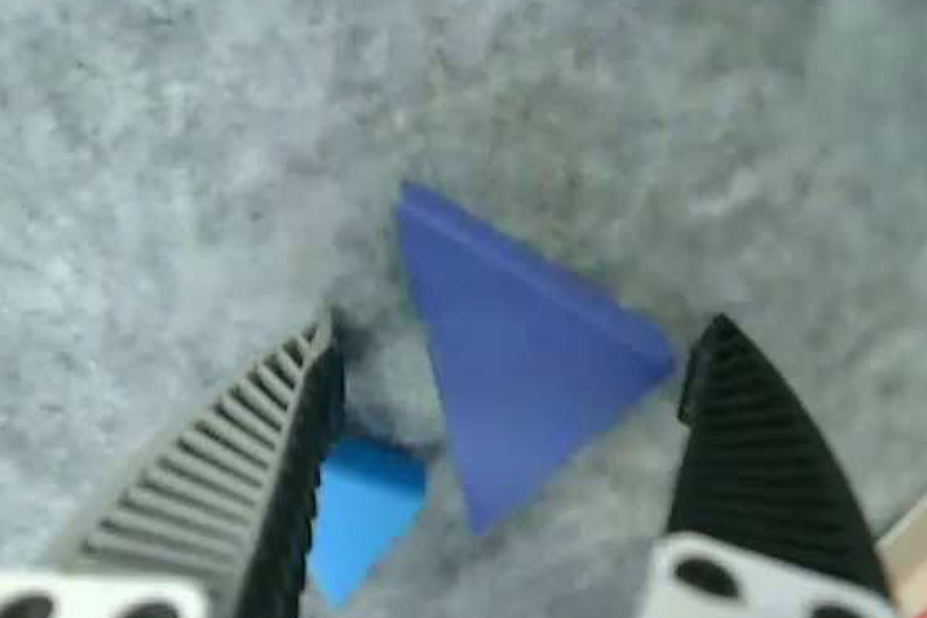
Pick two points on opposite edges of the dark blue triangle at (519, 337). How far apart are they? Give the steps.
Real size ≈ 2.9 cm
Edge pixels: (429, 360), (628, 310)
Apparent size = √((628 - 429)² + (360 - 310)²) = 205 px
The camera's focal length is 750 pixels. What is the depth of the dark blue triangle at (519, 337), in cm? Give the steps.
Distance = focal length · real size / apparent size = 750 · 2.9 / 205 = 10.6 cm
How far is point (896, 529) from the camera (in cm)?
12.7
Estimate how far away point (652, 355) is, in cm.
10.1
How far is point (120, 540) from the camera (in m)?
0.08
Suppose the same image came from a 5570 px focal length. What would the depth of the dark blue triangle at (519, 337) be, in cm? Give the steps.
Distance = focal length · real size / apparent size = 5570 · 2.9 / 205 = 78.8 cm
